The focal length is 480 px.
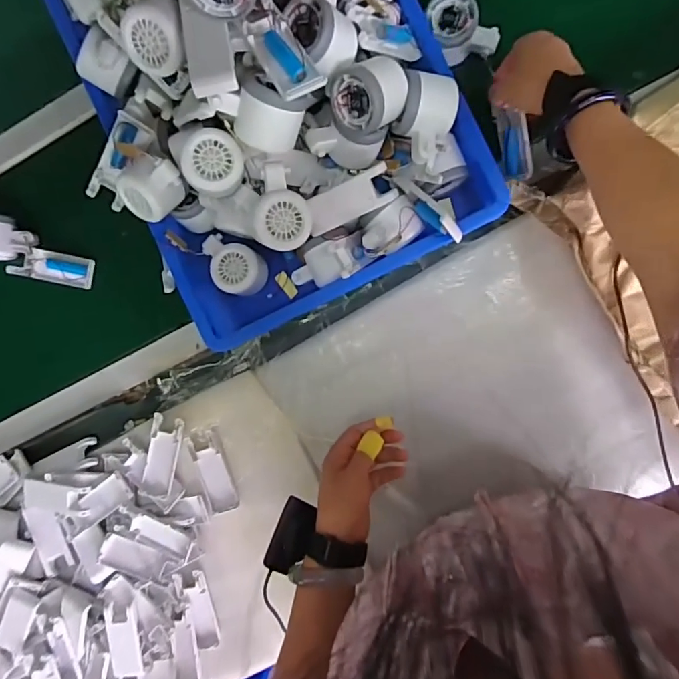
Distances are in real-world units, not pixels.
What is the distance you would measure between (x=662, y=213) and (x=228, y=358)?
1.542 feet

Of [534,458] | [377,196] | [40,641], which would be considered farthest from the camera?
[40,641]

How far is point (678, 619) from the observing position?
23.3cm

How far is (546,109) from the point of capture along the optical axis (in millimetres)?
432

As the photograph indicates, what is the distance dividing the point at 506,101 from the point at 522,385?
12.31 inches

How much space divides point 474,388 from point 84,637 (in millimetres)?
591

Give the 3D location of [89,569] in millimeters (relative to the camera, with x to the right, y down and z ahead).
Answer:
(-321, 294, 613)

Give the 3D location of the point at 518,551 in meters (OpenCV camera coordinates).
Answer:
(0.123, 0.145, 0.328)

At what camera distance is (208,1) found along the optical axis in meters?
0.397

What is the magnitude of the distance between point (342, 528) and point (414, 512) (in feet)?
0.457

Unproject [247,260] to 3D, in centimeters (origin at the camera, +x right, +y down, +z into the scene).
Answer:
(-10.4, -9.0, 54.4)

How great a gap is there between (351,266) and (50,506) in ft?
1.582

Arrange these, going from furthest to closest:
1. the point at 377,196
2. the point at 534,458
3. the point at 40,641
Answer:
the point at 40,641, the point at 534,458, the point at 377,196

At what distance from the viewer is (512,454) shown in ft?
1.848

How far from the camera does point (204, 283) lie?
55.4 cm

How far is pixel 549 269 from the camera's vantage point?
0.550m

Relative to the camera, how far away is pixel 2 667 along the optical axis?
638 mm

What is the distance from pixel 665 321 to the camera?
352mm

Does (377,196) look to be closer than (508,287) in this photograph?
Yes

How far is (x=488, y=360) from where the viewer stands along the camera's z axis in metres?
0.580

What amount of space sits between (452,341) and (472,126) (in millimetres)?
239

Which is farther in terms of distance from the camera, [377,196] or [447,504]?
[447,504]
